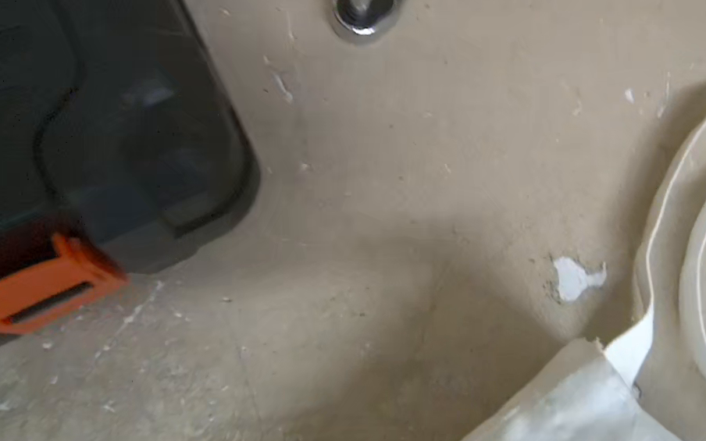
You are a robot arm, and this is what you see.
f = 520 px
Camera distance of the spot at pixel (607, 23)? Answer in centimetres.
Somewhere near 29.0 centimetres.

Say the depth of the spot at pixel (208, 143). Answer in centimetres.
Its depth is about 18.0 centimetres.

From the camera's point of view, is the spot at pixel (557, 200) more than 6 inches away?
Yep

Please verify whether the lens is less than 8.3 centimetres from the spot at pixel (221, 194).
Nope

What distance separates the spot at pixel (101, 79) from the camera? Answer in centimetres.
It's roughly 17.3 centimetres from the lens.

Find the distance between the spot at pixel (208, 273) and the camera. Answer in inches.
Approximately 9.5 inches.

